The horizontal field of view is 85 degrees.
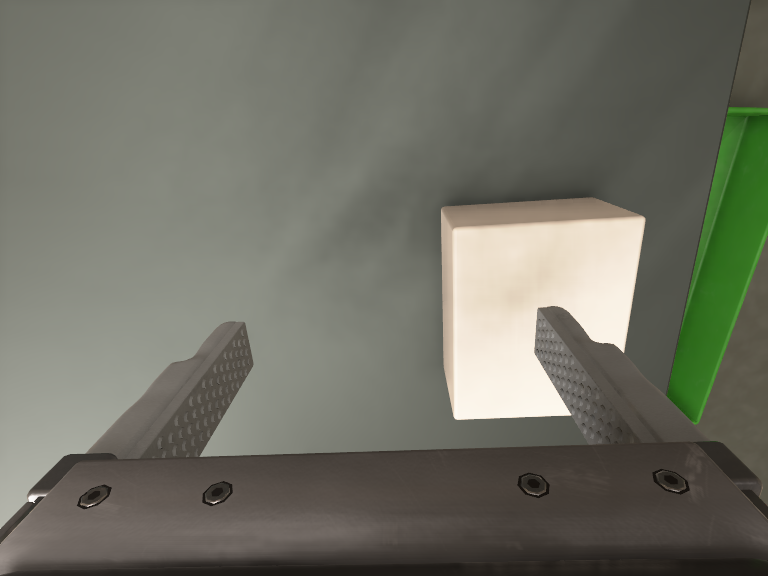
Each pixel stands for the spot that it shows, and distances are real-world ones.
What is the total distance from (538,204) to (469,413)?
110 millimetres

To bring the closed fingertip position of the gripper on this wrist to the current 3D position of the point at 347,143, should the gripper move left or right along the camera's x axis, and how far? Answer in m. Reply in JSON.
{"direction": "left", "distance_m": 0.021}

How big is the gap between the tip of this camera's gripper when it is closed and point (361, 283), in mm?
81

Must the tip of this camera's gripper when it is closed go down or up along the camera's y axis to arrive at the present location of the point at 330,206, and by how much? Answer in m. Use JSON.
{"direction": "up", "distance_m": 0.063}

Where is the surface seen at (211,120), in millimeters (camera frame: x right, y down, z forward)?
(-86, -84, 209)

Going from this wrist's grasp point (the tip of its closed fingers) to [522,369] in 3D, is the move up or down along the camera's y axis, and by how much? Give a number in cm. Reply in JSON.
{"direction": "down", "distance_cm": 2.0}

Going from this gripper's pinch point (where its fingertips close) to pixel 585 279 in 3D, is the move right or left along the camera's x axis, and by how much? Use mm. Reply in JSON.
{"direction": "right", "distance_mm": 85}

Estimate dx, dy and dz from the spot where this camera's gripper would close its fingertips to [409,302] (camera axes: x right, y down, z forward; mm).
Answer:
(12, -11, 80)

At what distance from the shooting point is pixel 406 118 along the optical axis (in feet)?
0.68

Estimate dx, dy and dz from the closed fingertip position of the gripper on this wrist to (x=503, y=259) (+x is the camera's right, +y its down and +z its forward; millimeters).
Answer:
(49, -31, 17)

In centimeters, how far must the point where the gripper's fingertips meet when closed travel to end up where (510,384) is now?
7.6

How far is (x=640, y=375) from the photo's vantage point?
0.11 m

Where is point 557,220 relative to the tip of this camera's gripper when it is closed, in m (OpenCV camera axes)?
(0.070, -0.047, 0.012)

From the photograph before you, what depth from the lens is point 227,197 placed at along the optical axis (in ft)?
0.73

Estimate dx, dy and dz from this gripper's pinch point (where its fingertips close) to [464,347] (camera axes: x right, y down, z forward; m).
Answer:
(0.035, 0.009, 0.033)

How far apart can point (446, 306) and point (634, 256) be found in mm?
87

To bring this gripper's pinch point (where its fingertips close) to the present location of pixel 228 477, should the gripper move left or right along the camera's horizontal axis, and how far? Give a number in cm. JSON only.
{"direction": "left", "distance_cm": 2.9}

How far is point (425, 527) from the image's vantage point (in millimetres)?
60

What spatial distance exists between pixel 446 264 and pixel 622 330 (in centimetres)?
8.5

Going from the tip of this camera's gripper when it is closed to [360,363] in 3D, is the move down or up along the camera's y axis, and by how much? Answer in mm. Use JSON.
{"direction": "down", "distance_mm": 28}
